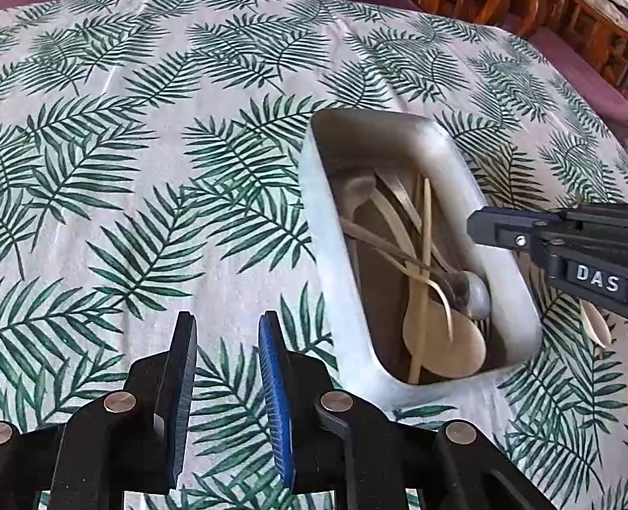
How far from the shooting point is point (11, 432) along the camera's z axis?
0.197 feet

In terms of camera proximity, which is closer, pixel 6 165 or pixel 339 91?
pixel 6 165

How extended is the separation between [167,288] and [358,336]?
0.399 ft

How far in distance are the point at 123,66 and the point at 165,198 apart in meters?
0.200

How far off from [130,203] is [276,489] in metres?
0.215

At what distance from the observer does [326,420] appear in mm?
83

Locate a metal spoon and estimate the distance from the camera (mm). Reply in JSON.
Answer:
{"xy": [468, 289], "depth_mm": 270}

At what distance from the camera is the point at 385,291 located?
0.278 m

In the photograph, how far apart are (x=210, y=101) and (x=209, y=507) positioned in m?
0.333

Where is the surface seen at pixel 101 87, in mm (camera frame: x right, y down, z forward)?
(-205, -167, 339)

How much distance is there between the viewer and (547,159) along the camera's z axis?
44.1 cm

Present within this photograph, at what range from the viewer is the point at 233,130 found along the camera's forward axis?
33.8cm

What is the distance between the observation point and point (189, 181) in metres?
0.294

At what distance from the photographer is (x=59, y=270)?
227 millimetres

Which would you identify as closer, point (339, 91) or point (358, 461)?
point (358, 461)

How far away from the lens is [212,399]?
212 millimetres

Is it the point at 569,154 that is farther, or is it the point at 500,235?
the point at 569,154

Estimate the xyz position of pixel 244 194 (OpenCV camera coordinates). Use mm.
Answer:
(-51, -45, 299)
